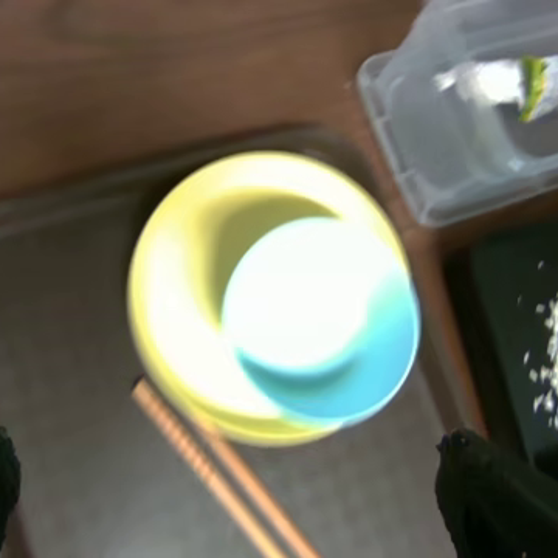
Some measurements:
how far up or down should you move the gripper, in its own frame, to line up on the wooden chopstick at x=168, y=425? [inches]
Move 5.7 in down.
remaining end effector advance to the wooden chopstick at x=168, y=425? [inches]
Around 6.6 in forward.
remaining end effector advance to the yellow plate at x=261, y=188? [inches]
Around 10.4 in forward.
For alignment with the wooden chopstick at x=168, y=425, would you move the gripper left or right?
Left, as far as I can tell.
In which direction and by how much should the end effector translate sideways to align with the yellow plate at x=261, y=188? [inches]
From here, 1.0 in right.
